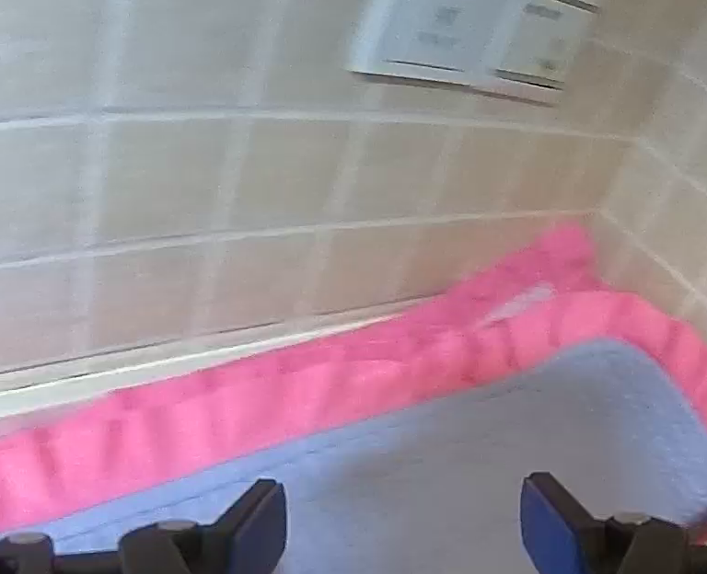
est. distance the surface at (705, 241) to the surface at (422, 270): 23.9 centimetres
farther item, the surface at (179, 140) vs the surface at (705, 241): the surface at (705, 241)
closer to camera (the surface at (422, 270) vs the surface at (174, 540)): the surface at (174, 540)
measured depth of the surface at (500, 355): 51.4 centimetres
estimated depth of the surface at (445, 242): 49.2 centimetres
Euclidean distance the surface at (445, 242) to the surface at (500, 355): 9.9 centimetres
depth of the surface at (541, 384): 51.6 centimetres
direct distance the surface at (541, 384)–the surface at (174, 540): 45.2 centimetres
